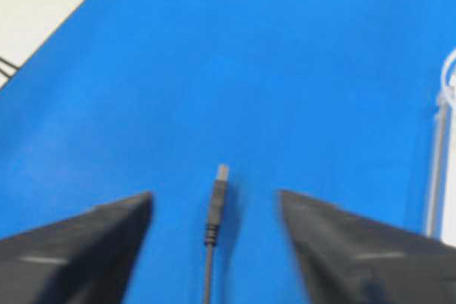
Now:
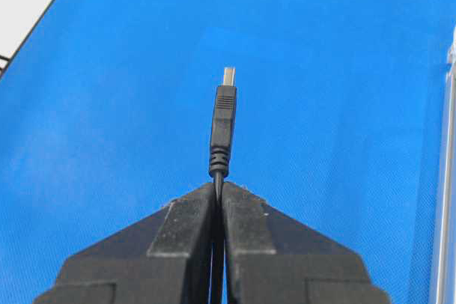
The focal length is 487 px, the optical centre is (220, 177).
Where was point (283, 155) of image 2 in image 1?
[274, 175]
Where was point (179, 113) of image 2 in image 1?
[177, 129]
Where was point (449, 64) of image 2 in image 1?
[438, 107]
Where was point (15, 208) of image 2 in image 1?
[6, 204]
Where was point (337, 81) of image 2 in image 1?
[330, 112]
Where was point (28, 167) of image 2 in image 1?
[25, 166]
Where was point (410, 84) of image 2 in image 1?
[400, 121]
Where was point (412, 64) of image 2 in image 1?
[403, 103]
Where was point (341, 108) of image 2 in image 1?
[332, 136]
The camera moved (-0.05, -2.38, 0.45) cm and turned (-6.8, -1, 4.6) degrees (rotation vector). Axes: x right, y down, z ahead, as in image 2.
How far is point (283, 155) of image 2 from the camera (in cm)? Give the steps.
Same point in image 1: (274, 175)
Lens distortion: small
With the camera's turn undone = (274, 175) rotated by (6.8, 1, -4.6) degrees = (280, 112)
Shift in y = 112 - 155 = -43 px
Pixels from centre = 112 - 177 = -65 px
Depth = (focal length * move down - pixels from centre * move ahead) / shift = (487 * (-2.38) - (-65) * 0.45) / (-43) = (-1159.06 - (-29.25)) / (-43) = -1129.81 / (-43) = 26.3 cm
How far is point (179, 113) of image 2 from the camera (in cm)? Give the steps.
Same point in image 1: (177, 129)
Lens distortion: small
With the camera's turn undone = (177, 129) rotated by (6.8, 1, -4.6) degrees = (179, 73)
Shift in y = 73 - 113 = -40 px
Pixels from centre = 73 - 177 = -104 px
Depth = (focal length * move down - pixels from centre * move ahead) / shift = (487 * (-2.38) - (-104) * 0.45) / (-40) = (-1159.06 - (-46.8)) / (-40) = -1112.26 / (-40) = 27.8 cm
